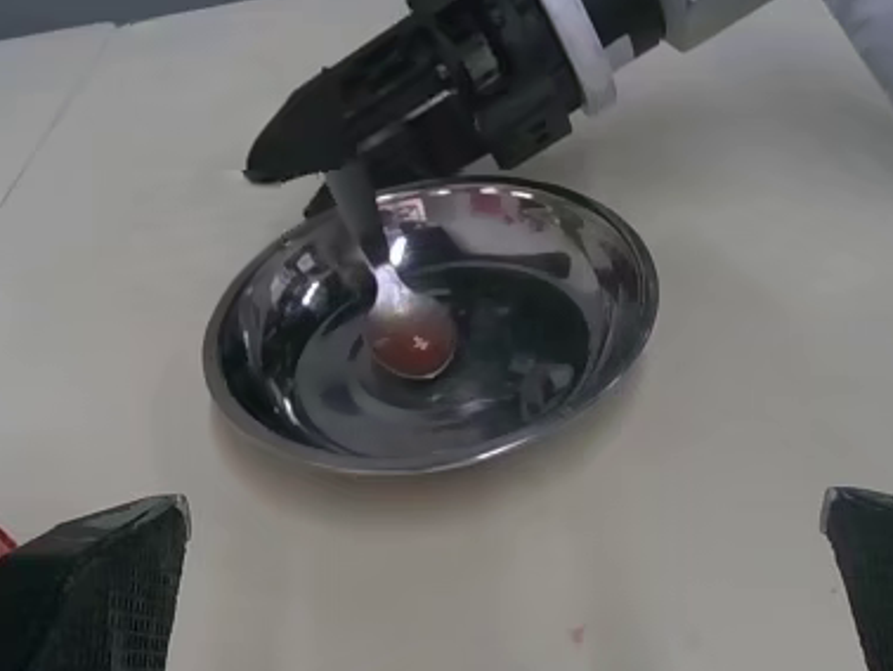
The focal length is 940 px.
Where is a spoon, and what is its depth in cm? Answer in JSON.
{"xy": [409, 329], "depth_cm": 29.7}
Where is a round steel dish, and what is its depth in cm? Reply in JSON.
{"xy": [544, 279], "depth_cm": 30.8}
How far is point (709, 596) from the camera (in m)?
0.228
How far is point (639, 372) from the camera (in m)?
0.286
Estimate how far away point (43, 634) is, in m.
0.066
